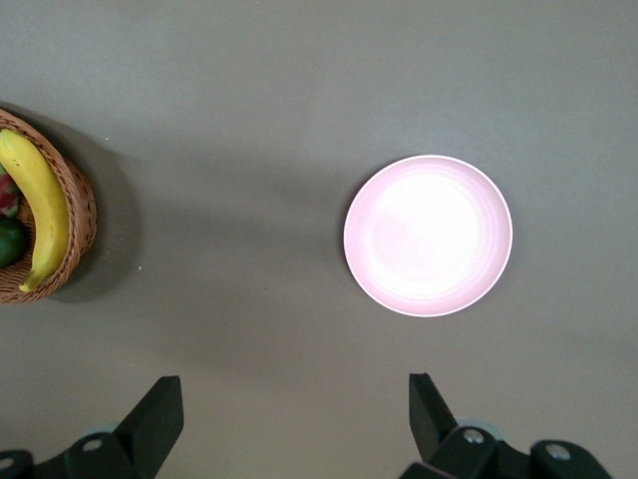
Q: Does dragging the pale pink round plastic plate seen at (429,232) leftward take it away from the middle of the image?
A: no
Q: Suppose the banana seen at (23,160) stays put and the gripper edges left from the camera's view. Does the gap between them shrink?
A: yes
